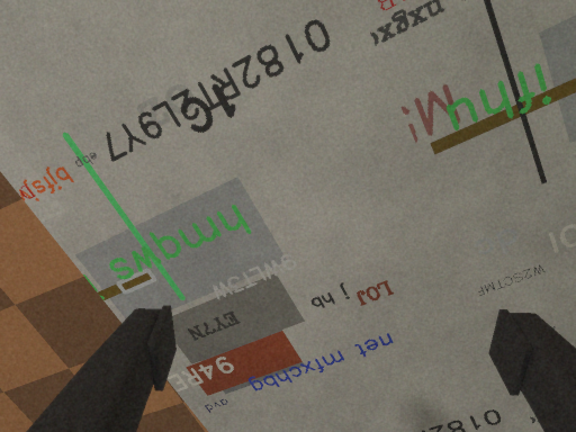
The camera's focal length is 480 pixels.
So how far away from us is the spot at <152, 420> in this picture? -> 23cm
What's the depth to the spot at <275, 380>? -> 22cm
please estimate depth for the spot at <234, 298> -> 20cm
